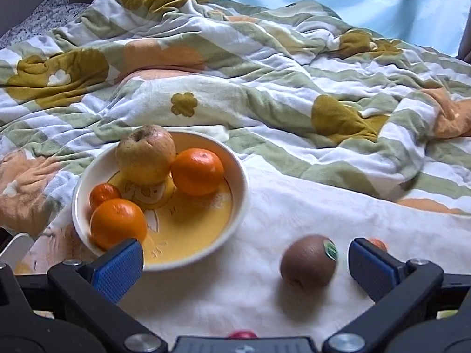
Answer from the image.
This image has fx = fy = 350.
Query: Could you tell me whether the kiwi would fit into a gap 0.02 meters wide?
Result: Nope.
